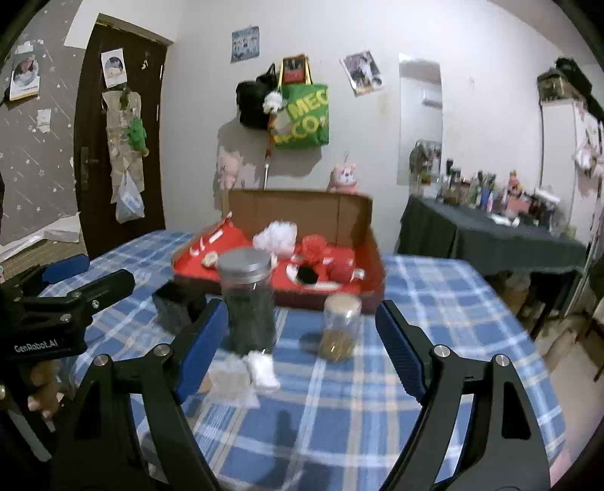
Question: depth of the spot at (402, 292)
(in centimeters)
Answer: 38.9 centimeters

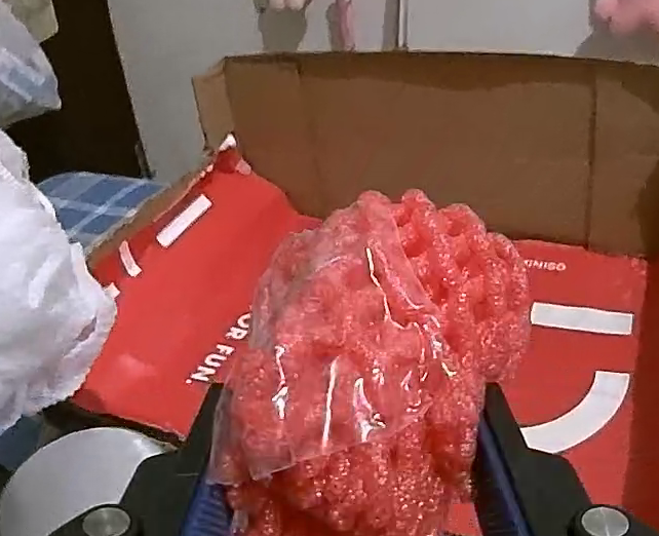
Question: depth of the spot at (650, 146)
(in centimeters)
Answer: 35.8 centimeters

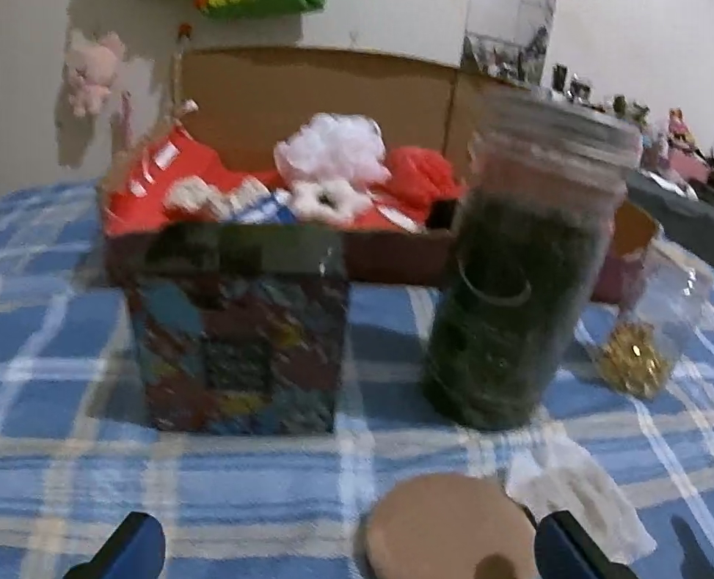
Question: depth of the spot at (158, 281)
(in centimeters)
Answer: 12.1 centimeters

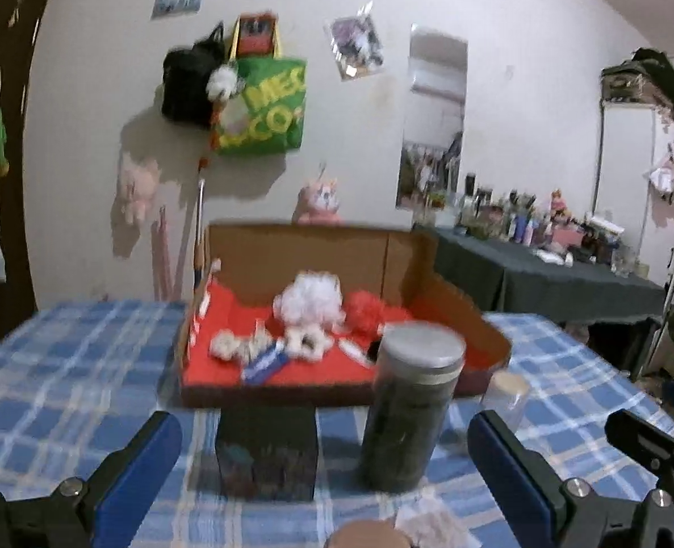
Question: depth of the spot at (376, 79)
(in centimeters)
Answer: 131.0 centimeters

